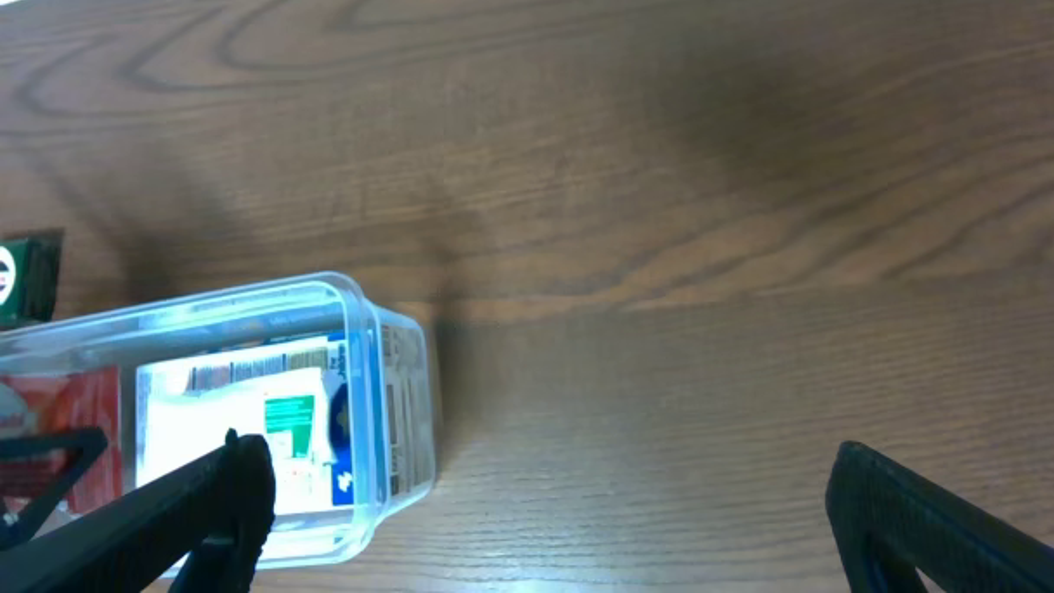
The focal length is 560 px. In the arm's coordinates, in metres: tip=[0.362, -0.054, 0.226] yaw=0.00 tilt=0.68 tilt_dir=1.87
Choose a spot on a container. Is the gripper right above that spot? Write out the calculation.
Container: pixel (248, 356)
Spot straight below the gripper: (645, 427)
Error right in the picture ≈ -0.222 m
Error up in the picture ≈ 0.037 m
Picture right, in the arm's axes = (cos(yaw), sin(yaw)) = (cos(0.00), sin(0.00)) = (1.000, 0.000)
Picture up, in the arm's axes = (-sin(yaw), cos(yaw)) = (0.000, 1.000)
Move = error right * picture right + error up * picture up = -0.222 * (1.000, 0.000) + 0.037 * (0.000, 1.000) = (-0.222, 0.037) m
Target = tip + move = (0.362, -0.054) + (-0.222, 0.037) = (0.140, -0.017) m
Distance to move = sqrt((-0.222)^2 + 0.037^2) = 0.225 m
Lined up (within 0.02 m)? 0.225 >= 0.02, so no
